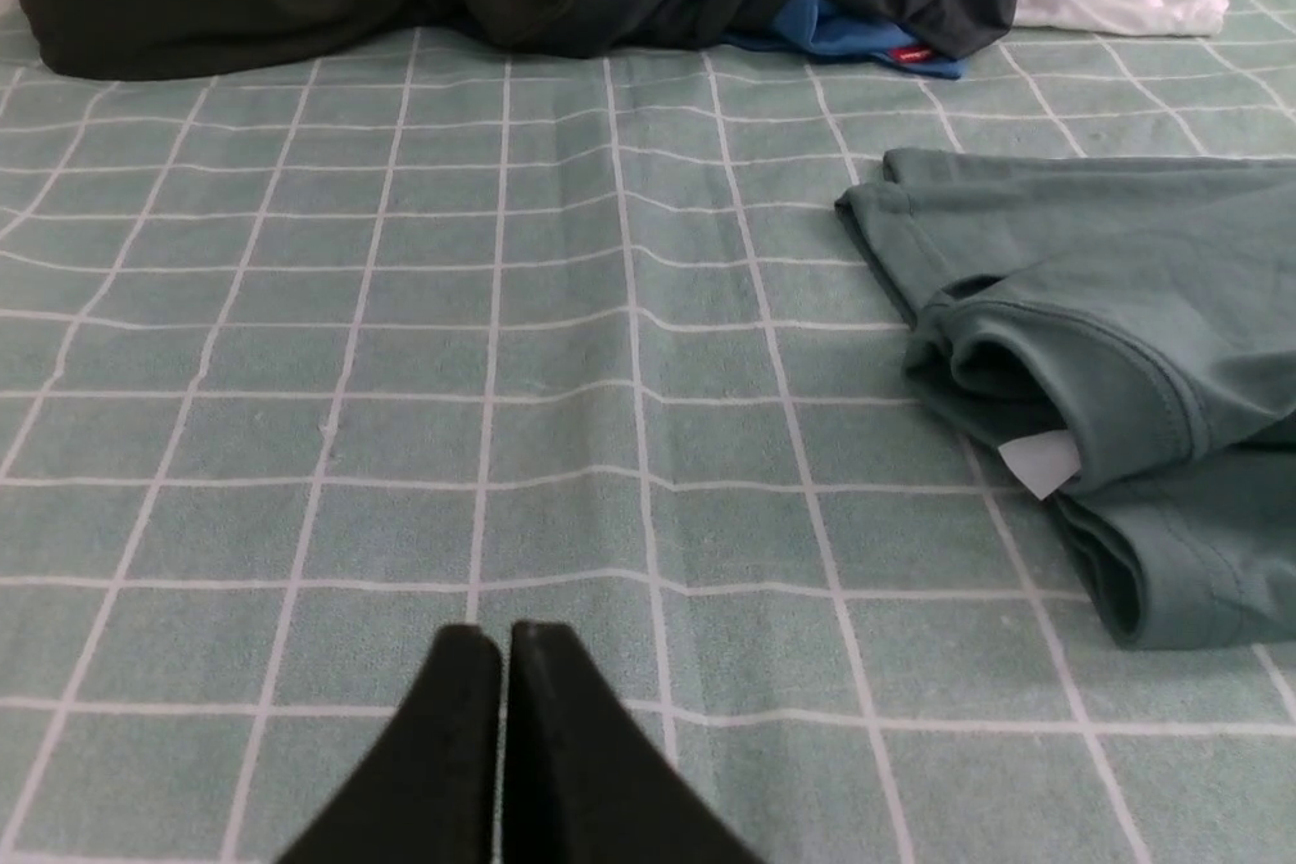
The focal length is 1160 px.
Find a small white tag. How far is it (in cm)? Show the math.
Position in the image: (1042, 457)
Endpoints: (1016, 476), (1072, 435)
Apparent size = √((1072 − 1016)² + (476 − 435)²) = 69 px
Real size ≈ 1.7 cm
Distance = focal length × real size / apparent size = 1160 × 1.7 / 69 = 28.6 cm
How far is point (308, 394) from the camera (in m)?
0.368
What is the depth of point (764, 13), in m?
0.554
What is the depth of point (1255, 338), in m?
0.317
